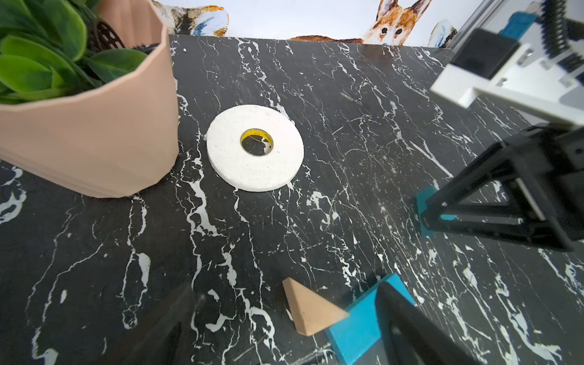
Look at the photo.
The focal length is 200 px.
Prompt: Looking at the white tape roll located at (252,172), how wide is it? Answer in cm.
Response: Approximately 11.8 cm.

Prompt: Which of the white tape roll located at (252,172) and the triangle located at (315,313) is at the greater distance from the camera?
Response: The white tape roll.

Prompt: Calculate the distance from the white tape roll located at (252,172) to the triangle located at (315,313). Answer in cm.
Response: Approximately 14.2 cm.

